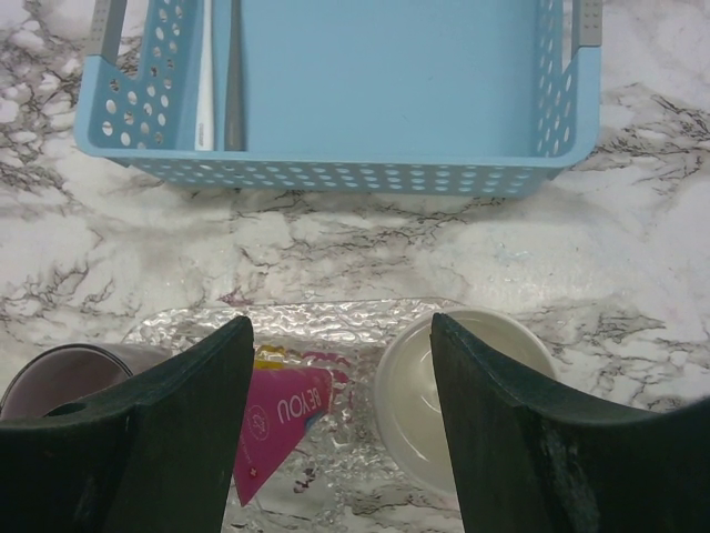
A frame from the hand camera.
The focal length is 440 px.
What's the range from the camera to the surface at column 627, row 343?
27.4 cm

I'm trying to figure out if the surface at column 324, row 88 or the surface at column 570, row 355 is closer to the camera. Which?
The surface at column 570, row 355

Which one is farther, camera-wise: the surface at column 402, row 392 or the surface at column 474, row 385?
The surface at column 402, row 392

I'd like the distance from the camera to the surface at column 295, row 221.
31.8 cm

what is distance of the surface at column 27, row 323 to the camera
34.0 cm

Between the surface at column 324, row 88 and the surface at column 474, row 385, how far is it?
29.0 cm

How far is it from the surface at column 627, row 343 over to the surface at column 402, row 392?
16.6 cm

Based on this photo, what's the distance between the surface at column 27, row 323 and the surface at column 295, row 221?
23.1 cm

